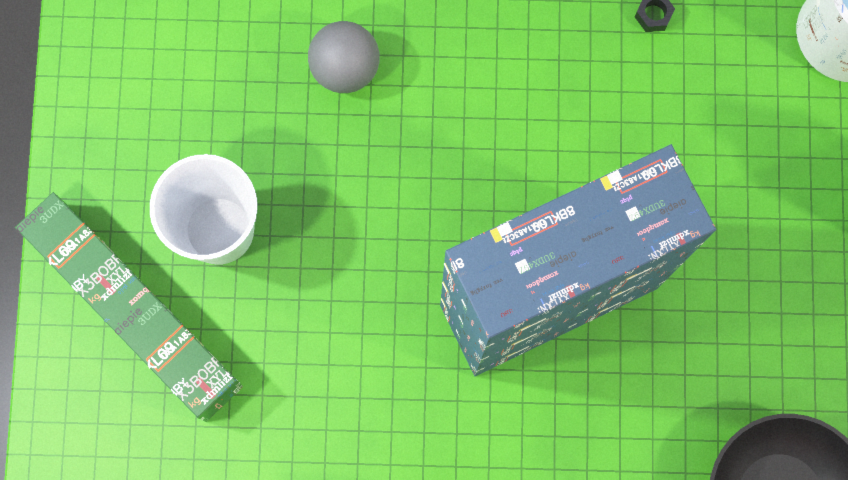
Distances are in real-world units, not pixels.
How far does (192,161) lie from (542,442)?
12.80 inches

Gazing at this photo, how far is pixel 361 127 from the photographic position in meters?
1.160

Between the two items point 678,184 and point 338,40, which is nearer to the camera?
point 678,184

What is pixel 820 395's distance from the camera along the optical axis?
1.124m

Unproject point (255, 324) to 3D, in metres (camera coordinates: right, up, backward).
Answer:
(-0.125, -0.063, -1.132)

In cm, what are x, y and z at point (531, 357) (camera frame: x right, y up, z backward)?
(8.0, -8.7, -112.8)

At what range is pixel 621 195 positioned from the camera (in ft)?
2.999

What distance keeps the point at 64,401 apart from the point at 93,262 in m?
0.110

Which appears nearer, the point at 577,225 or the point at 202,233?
the point at 577,225

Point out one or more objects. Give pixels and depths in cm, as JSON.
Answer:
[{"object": "nut", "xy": [651, 23], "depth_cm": 116.2}]

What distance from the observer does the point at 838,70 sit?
44.99 inches

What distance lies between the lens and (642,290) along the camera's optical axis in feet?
3.563

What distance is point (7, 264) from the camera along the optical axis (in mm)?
2060

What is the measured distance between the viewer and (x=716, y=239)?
114.5 centimetres

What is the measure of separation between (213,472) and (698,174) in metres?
0.425

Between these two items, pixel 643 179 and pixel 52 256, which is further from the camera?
pixel 52 256

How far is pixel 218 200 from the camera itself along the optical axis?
1.145m

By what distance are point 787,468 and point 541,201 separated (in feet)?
0.872
